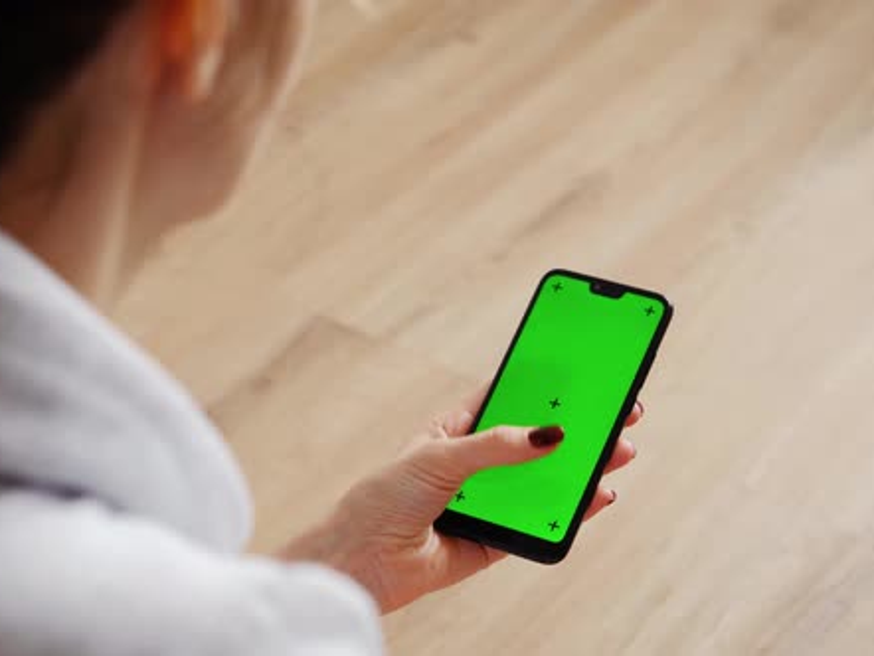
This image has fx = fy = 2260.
**Question:** What's the actual width across the smartphone? In cm, please. Round it.
**Answer:** Around 7 cm, I'd say.

**Question:** Next: overall length of the smartphone. In cm, please. Round it.
**Answer:** Best guess, 14 cm.

**Question:** Please report the distance between the lens and the smartphone. In cm, please. Round it.
**Answer:** Around 112 cm.

